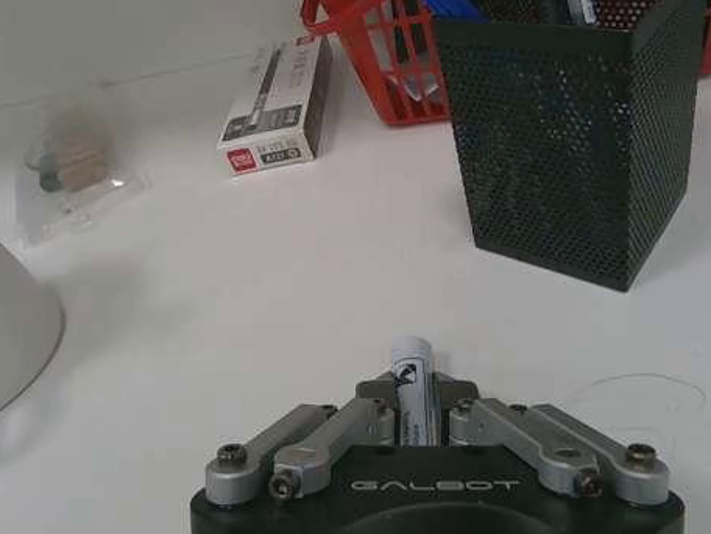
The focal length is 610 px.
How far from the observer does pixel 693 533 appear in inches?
6.77

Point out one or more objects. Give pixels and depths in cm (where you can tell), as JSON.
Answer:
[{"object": "tabletop", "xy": [253, 341], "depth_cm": 27.6}, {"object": "black mesh pen holder", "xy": [579, 108]}, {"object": "white-barrelled marker", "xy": [412, 388]}, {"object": "small flat box", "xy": [273, 105], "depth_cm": 38.9}]

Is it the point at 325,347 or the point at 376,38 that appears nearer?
the point at 325,347

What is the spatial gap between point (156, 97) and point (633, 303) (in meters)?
0.415

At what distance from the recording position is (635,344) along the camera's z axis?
22.0 centimetres

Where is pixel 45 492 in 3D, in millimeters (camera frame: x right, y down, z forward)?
(-122, 89, 248)

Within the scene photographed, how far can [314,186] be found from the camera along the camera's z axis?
0.351 metres

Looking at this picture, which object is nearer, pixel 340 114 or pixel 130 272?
pixel 130 272

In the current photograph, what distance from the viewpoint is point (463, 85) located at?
0.218m

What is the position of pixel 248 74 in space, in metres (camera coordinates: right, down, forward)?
(-0.076, -0.138, 0.436)

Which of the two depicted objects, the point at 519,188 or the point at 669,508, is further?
the point at 519,188

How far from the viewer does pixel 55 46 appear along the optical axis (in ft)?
1.764

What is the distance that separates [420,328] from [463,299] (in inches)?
0.91

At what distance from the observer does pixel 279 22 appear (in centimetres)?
49.5

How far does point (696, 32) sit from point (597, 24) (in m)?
0.041

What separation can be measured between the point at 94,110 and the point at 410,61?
30.6 cm

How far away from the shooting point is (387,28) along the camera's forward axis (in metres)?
0.313

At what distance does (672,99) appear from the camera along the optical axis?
212mm
